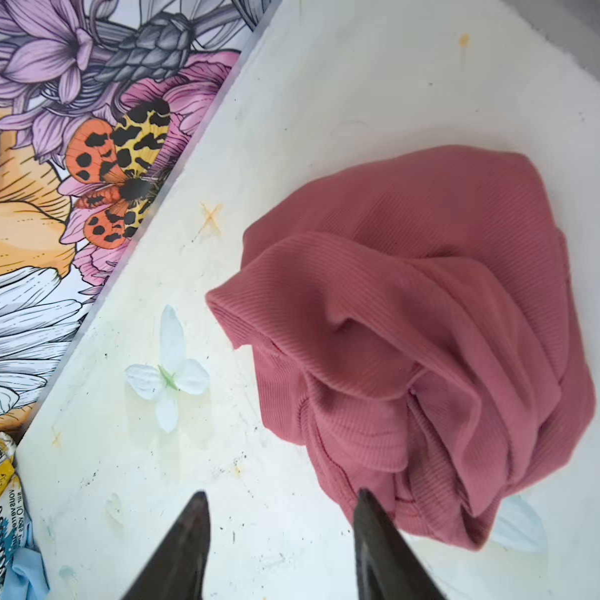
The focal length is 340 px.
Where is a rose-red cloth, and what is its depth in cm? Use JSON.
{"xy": [398, 303], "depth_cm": 11.2}
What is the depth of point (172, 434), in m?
0.324
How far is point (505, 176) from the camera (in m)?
0.143
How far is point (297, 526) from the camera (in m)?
0.256
